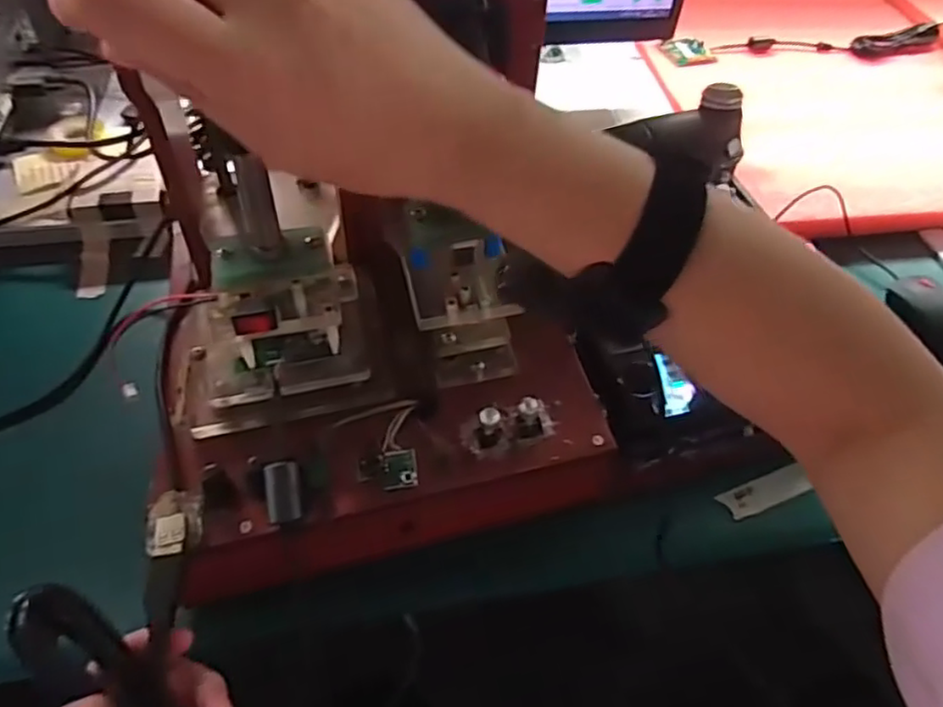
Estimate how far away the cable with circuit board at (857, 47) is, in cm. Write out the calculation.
Endpoints: (665, 56), (939, 40)
Actual size ≈ 36.0 cm
Apparent size = √((939 − 665)² + (56 − 40)²) = 274 px
Focal length ≈ 650 px
Distance from the camera = focal length × actual size ÷ apparent size = 650 × 36.0 ÷ 274 = 85.4 cm
